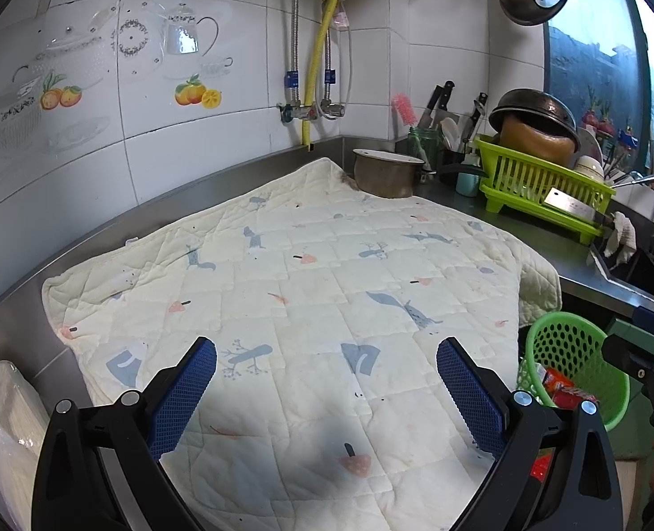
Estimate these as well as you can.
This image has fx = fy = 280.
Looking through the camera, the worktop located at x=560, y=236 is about 20.3 in away.
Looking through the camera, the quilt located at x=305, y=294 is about 14.0 in away.
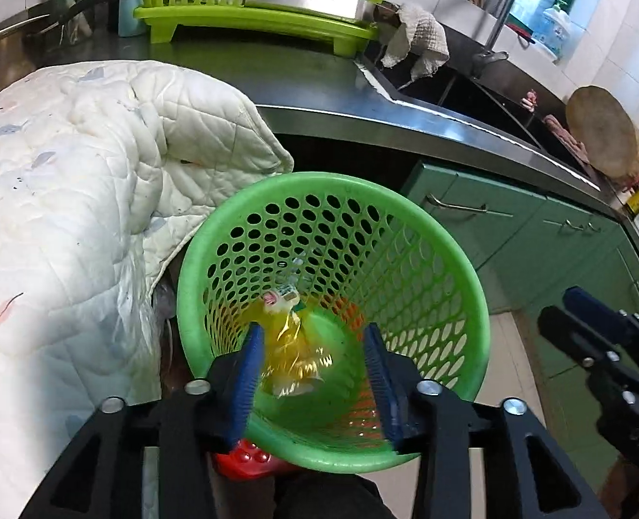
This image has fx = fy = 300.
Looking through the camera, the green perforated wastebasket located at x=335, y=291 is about 16.9 in away.
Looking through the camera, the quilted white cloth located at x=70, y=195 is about 5.1 in away.
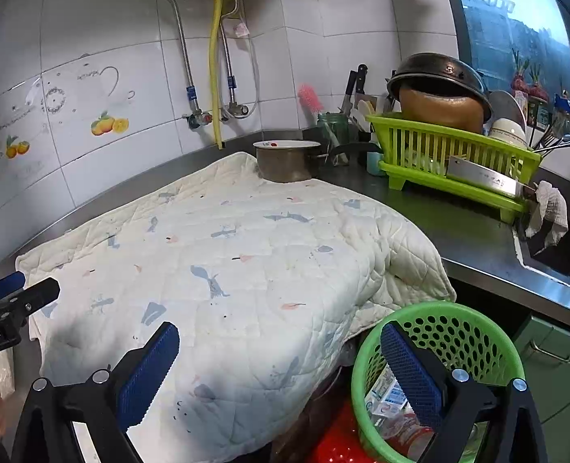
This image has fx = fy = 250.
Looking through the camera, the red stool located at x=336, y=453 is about 13.0 in away.
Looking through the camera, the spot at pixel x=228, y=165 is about 28.7 in away.
